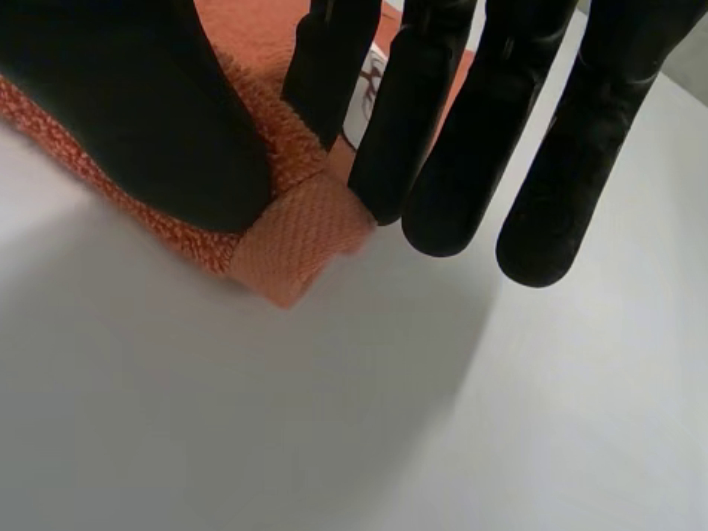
sensor-to-point at (504, 338) distance:
23 cm
which nearer the point at (698, 433) vs the point at (390, 293):
The point at (390, 293)
depth of the point at (427, 527):
17 cm
the point at (681, 521) camera range:
22 cm
the point at (448, 307) range from camera:
22 cm
the point at (629, 469) observed depth:
22 cm
the point at (681, 521)–the point at (504, 338) distance:
10 cm
the point at (427, 527) to the point at (698, 433) dist:
16 cm
